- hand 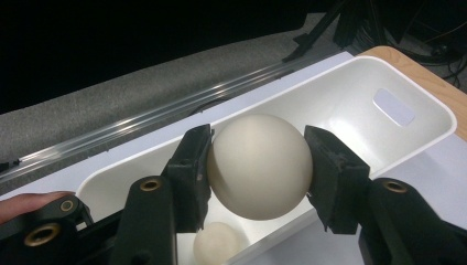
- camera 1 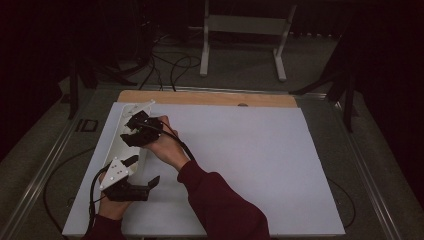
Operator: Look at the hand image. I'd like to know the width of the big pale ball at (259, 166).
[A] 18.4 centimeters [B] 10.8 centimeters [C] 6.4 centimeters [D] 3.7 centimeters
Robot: D
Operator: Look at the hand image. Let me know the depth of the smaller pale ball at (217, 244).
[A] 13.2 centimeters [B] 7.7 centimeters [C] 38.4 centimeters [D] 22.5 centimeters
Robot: D
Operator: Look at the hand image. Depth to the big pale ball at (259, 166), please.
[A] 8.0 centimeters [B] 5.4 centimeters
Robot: A
